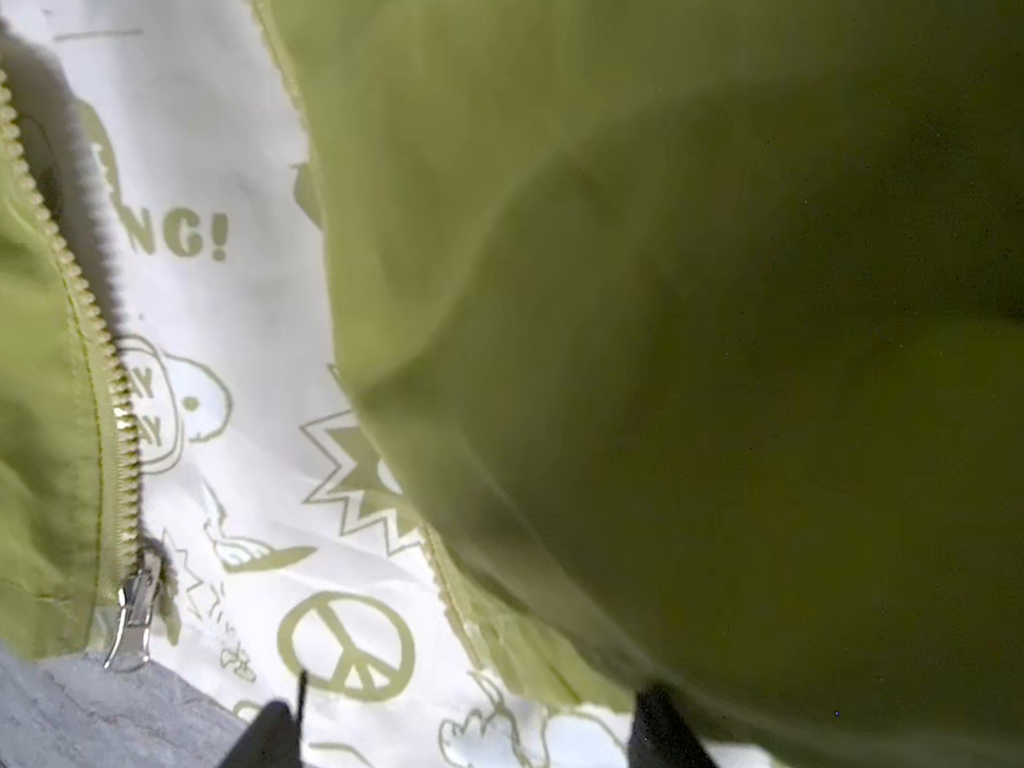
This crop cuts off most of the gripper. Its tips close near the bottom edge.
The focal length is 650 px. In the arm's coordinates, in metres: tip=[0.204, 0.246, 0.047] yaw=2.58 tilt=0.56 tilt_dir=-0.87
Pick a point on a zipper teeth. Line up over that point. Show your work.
Zipper teeth: pixel (105, 362)
Where the gripper would land: (535, 626)
Error right in the image: about -0.120 m
Error up in the image: about 0.027 m
Image right, in the arm's axes = (cos(yaw), sin(yaw)) = (cos(2.58), sin(2.58)) = (-0.846, 0.533)
Image up, in the arm's axes = (-sin(yaw), cos(yaw)) = (-0.533, -0.846)
Move = error right * image right + error up * image up = -0.120 * (-0.846, 0.533) + 0.027 * (-0.533, -0.846) = (0.087, -0.087) m
New position = tip + move = (0.204, 0.246) + (0.087, -0.087) = (0.291, 0.159) m
Length of the move = sqrt(0.087^2 + (-0.087)^2) = 0.123 m
Lined up before the move (within 0.02 m)? 0.123 >= 0.02, so no
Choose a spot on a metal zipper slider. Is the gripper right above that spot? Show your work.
Metal zipper slider: pixel (138, 589)
Where the gripper would land: (535, 626)
Error right in the image: about -0.126 m
Error up in the image: about -0.039 m (measured parallel to the ground, though from here the point appears above the landing spot)
Image right, in the arm's axes = (cos(yaw), sin(yaw)) = (cos(2.58), sin(2.58)) = (-0.846, 0.533)
Image up, in the arm's axes = (-sin(yaw), cos(yaw)) = (-0.533, -0.846)
Move = error right * image right + error up * image up = -0.126 * (-0.846, 0.533) + (-0.039) * (-0.533, -0.846) = (0.127, -0.034) m
New position = tip + move = (0.204, 0.246) + (0.127, -0.034) = (0.331, 0.212) m
Length of the move = sqrt(0.127^2 + (-0.034)^2) = 0.131 m
Lined up (within 0.02 m)? 0.131 >= 0.02, so no
